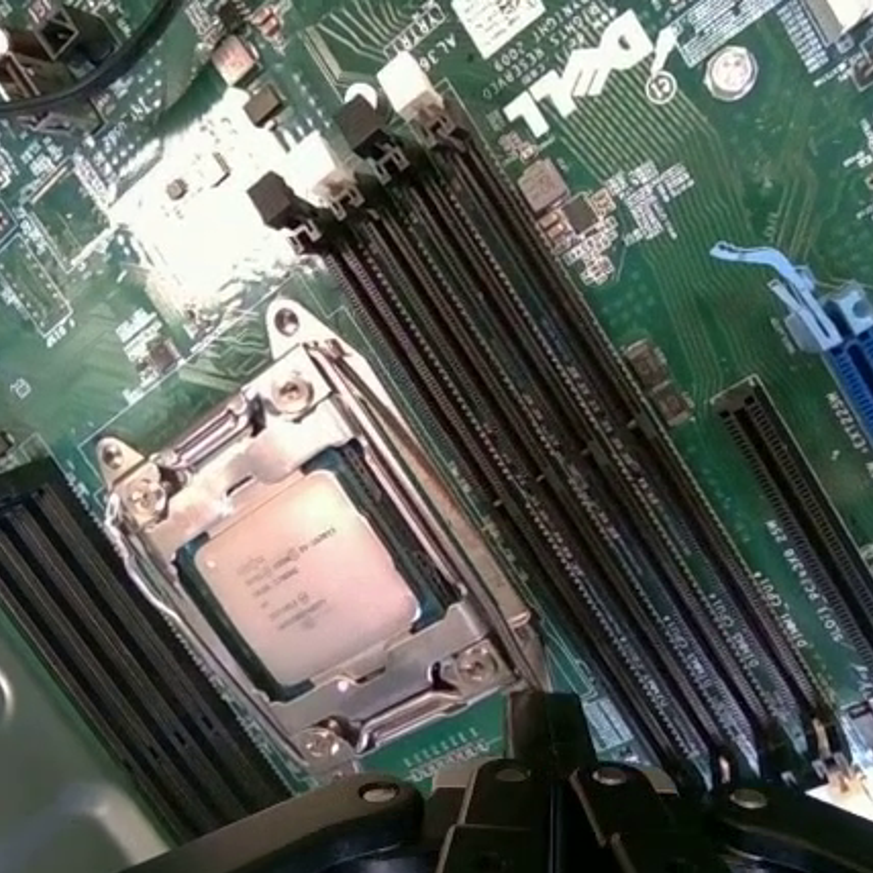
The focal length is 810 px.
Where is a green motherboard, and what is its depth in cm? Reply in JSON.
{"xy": [107, 270], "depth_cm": 17.3}
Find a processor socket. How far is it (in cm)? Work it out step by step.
Location: (298, 535)
Endpoints: (212, 413), (418, 727)
Size in pixels = sqrt((418 - 212)^2 + (727 - 413)^2) = 376 px
Physical size ≈ 8.3 cm
Distance from the camera = focal length * physical size / size in pixels = 810 * 8.3 / 376 = 17.9 cm
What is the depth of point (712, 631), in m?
0.16
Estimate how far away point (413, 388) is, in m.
0.16
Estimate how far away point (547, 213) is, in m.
0.15
